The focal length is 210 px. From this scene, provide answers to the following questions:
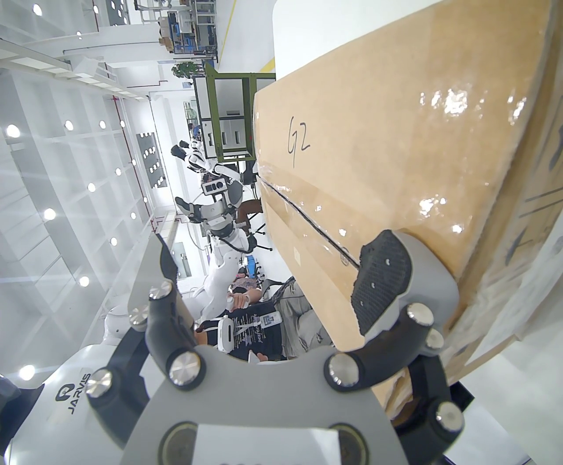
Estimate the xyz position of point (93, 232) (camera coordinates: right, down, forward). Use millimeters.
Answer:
(-4209, 186, 4706)

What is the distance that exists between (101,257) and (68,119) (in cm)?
317.7

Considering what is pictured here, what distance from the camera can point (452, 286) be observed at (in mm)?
70

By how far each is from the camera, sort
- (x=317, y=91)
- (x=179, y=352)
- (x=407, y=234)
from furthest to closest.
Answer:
(x=317, y=91), (x=407, y=234), (x=179, y=352)

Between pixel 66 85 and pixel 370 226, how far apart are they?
704.3 centimetres

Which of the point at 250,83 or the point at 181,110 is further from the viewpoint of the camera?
the point at 181,110

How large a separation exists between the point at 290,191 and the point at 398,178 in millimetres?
142

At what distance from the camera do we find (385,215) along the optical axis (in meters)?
0.100

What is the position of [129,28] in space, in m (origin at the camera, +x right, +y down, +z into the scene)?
(-3.155, -4.265, 4.146)

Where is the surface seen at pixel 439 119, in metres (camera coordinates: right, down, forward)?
(0.055, -0.035, 0.066)

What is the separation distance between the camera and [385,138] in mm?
90

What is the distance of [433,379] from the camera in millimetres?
63

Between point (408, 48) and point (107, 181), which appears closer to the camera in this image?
point (408, 48)

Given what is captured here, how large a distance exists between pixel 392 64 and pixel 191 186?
23.088 ft

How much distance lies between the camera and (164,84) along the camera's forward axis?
5.738 metres

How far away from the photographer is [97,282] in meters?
4.560

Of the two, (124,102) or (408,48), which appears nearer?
(408,48)

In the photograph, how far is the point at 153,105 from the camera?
5.872 m

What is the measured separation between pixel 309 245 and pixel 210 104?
1809 mm

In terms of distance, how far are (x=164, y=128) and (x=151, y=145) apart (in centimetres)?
68.5

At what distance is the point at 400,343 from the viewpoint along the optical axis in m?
0.061

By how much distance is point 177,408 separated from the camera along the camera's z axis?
4.9 centimetres

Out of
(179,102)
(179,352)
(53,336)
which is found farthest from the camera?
(179,102)
